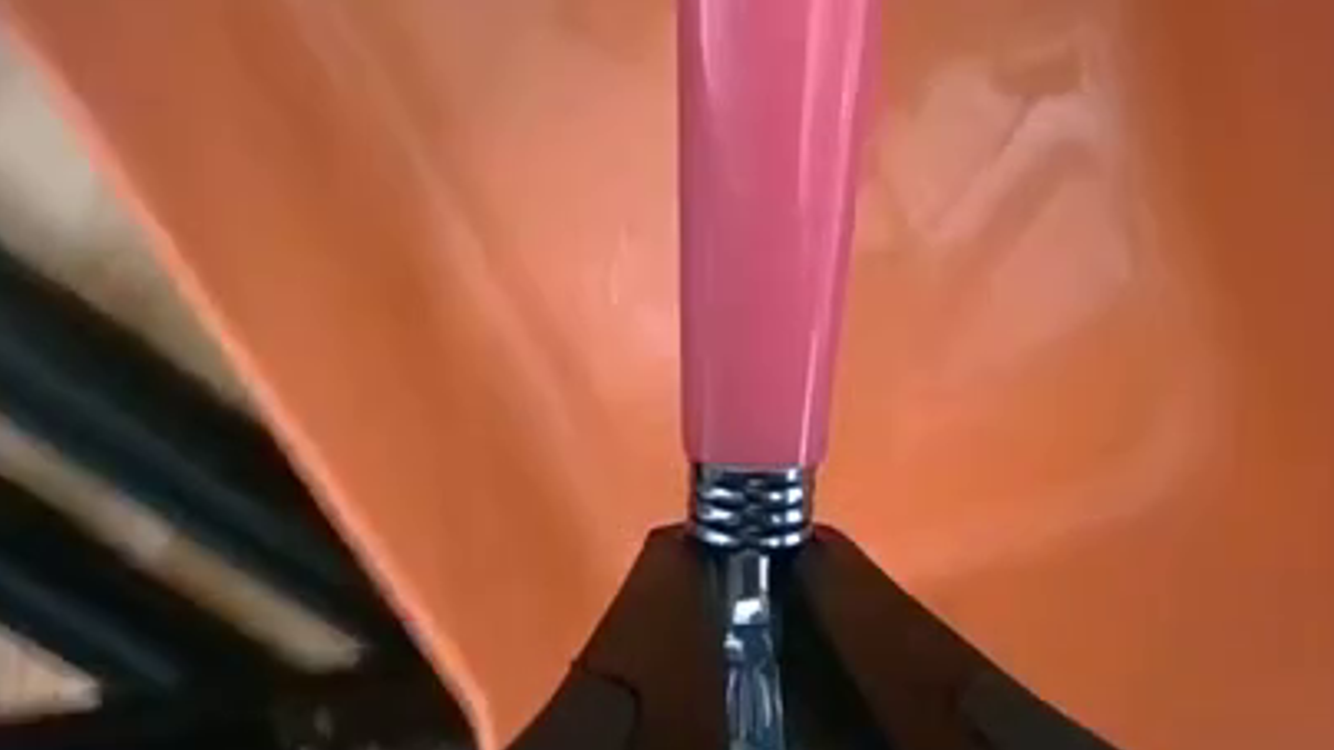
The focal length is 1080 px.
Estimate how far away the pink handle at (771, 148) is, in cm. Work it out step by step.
Actual size: about 1.4 cm
Edge pixels: (681, 148), (860, 148)
Apparent size = 860 - 681 = 179 px
Depth = focal length * actual size / apparent size = 1080 * 1.4 / 179 = 8.4 cm
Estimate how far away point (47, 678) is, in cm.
27.7
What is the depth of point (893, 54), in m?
0.163
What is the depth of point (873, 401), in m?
0.194
